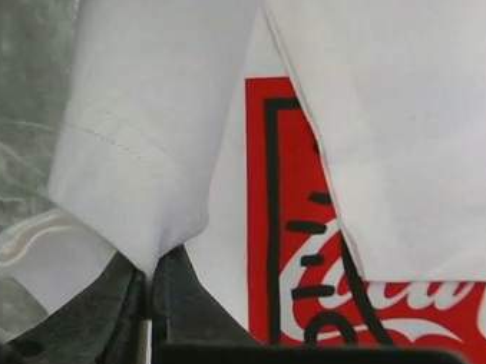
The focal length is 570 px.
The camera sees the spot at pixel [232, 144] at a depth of 29 centimeters.
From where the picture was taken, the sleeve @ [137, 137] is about 14 centimeters away.
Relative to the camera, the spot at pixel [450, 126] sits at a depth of 29 centimeters.
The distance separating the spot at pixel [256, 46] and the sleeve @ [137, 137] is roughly 17 centimeters.
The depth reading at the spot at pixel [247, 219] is 29 centimeters.
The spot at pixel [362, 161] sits 29 centimeters from the camera.
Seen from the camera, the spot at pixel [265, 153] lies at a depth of 29 centimeters.
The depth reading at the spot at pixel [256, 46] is 29 centimeters.
